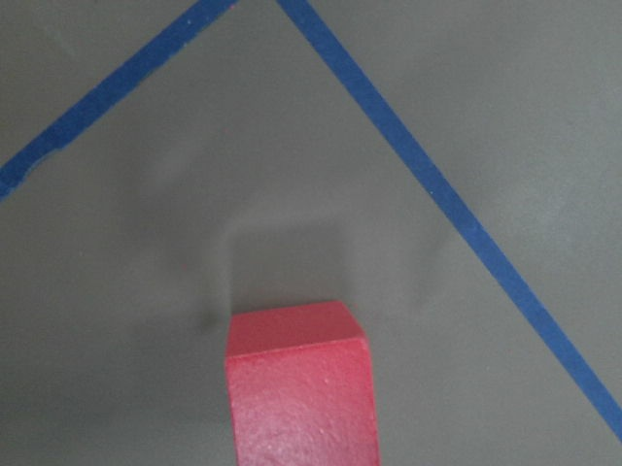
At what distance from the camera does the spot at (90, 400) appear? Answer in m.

0.182 m, roughly.

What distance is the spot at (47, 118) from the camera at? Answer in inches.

Estimated at 6.7 in.

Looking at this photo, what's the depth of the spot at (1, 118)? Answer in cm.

16.7 cm from the camera.

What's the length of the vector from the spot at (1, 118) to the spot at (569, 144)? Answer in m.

0.222 m

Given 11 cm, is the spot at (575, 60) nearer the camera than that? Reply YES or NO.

NO

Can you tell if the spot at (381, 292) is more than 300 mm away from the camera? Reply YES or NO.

NO

